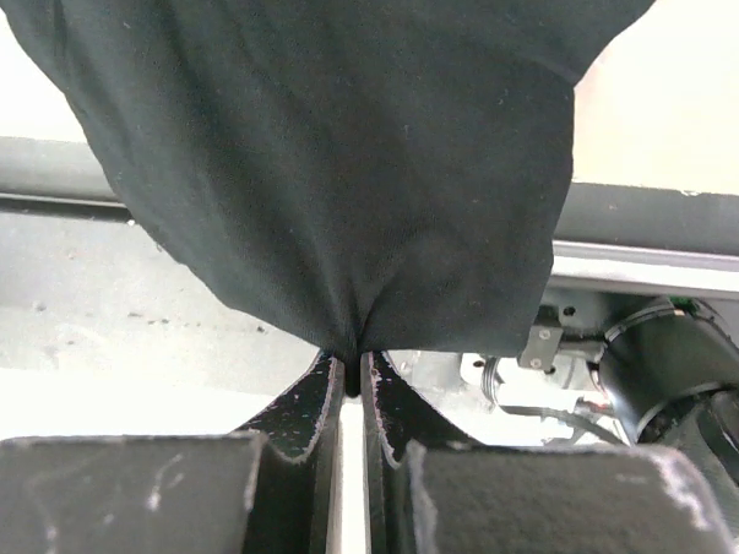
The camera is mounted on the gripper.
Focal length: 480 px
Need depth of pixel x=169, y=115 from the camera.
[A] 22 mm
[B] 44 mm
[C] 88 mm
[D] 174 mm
D

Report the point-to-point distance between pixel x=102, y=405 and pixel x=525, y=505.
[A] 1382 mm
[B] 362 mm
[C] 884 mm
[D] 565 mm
B

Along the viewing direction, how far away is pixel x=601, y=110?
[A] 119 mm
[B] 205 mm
B

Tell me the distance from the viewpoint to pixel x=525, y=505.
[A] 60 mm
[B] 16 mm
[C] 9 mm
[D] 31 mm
D

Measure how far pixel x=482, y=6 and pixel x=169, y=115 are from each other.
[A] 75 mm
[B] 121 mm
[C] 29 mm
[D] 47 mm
B

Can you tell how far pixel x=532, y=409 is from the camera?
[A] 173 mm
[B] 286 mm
B

